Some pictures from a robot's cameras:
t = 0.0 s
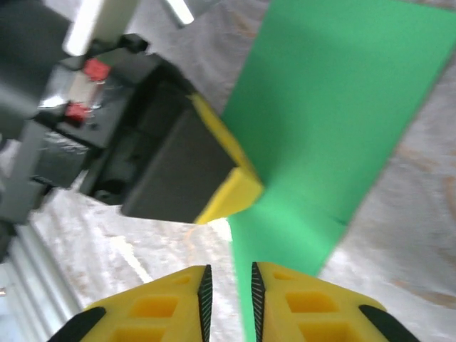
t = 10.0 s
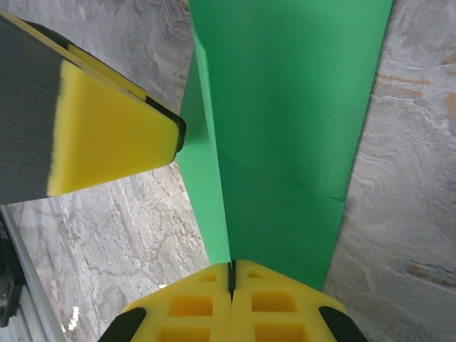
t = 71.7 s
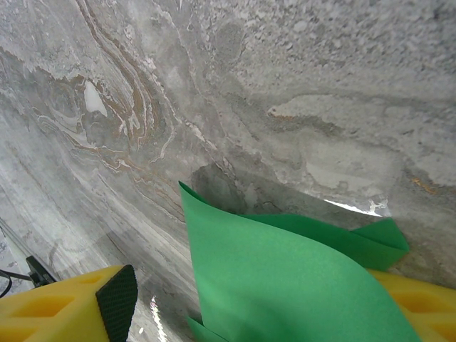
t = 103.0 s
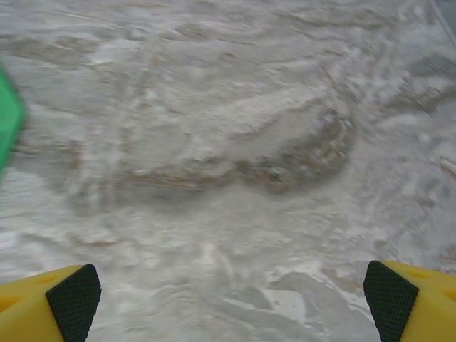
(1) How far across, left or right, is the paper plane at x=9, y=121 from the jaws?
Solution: I'd say 209 mm to the left.
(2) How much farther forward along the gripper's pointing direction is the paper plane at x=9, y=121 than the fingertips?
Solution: Still 188 mm.
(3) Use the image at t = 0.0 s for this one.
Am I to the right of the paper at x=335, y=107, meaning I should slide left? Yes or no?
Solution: no
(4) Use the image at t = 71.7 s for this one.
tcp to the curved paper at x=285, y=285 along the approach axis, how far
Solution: Estimated 7 mm.
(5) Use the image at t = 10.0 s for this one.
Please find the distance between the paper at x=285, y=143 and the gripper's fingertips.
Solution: Approximately 51 mm.
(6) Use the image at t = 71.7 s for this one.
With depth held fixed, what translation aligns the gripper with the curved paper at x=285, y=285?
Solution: 20 mm to the right and 11 mm down.
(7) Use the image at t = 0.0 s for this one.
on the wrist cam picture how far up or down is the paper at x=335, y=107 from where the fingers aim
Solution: I'd say 41 mm up.
